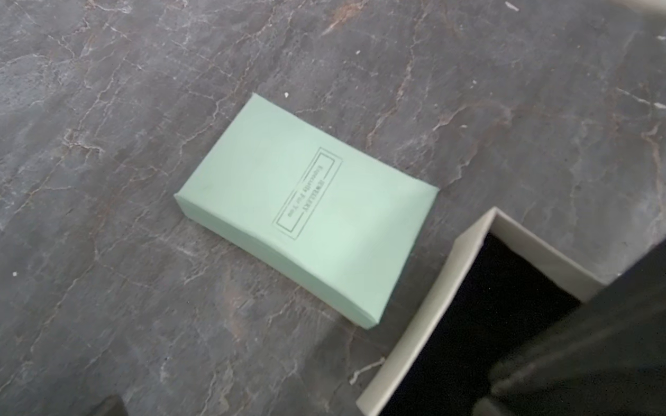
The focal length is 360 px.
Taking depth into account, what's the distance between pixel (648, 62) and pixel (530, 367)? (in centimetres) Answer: approx. 20.0 centimetres
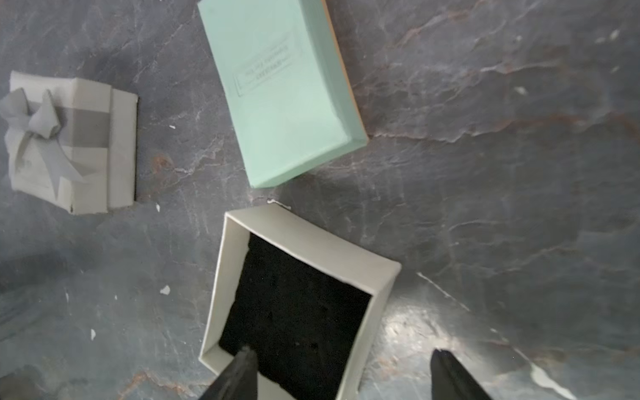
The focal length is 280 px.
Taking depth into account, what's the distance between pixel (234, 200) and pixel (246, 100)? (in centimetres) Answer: approx. 6.5 centimetres
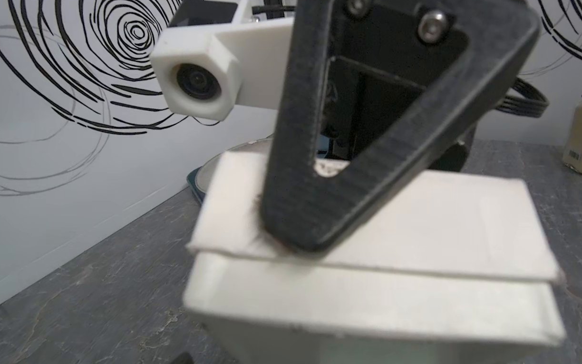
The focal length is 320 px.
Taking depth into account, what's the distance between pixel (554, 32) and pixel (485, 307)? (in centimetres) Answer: approx. 59.3 centimetres
